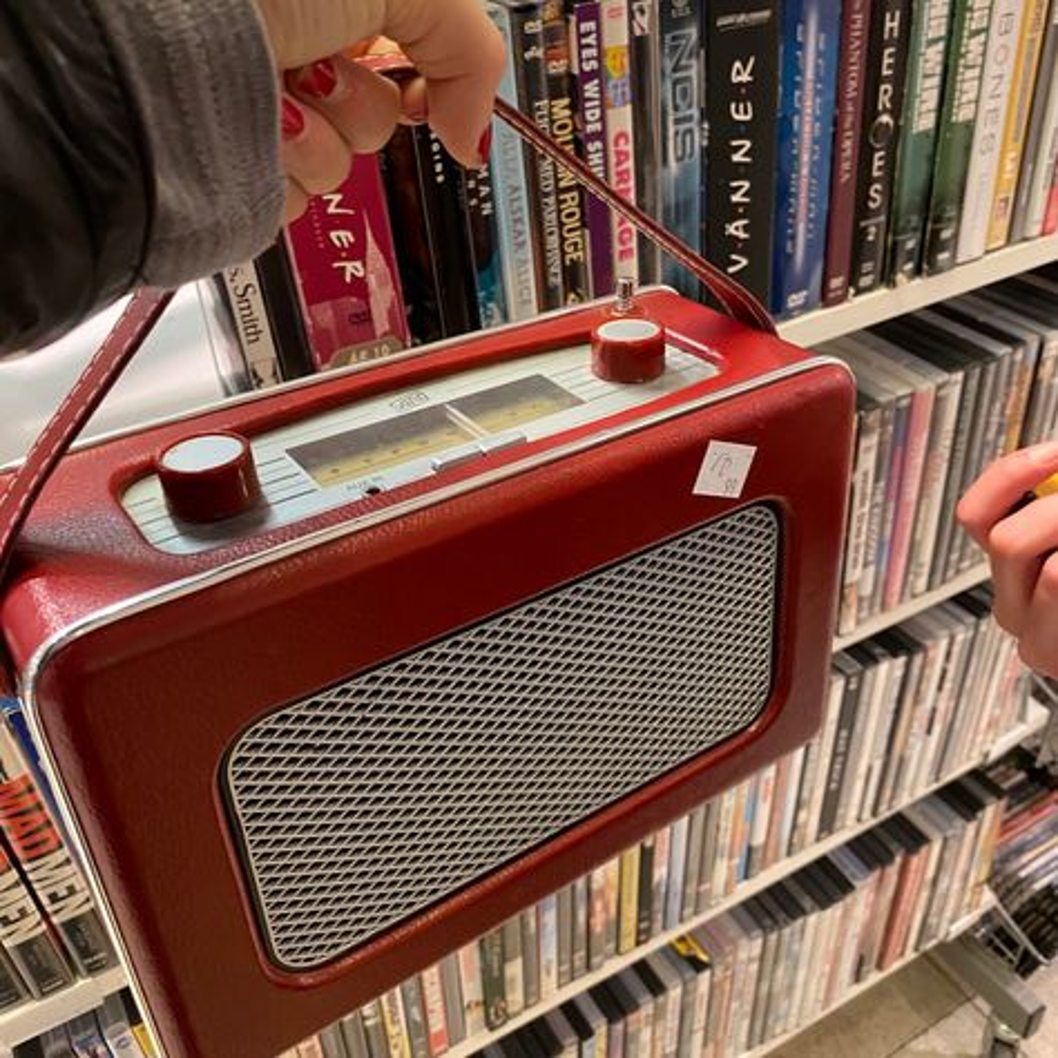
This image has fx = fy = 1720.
What's the spatial distance between the radio top panel at [380, 445] and the radio tuning dial at [208, 476]?
A. 7.5 cm
B. 4.8 cm
A
I'm curious how wide the radio tuning dial at [208, 476] is.
A. 1.4 cm
B. 15.0 cm
C. 6.8 cm
D. 3.1 cm
D
Measure longest side of the radio top panel at [380, 445].
A. 41.2 cm
B. 81.0 cm
C. 21.0 cm
C
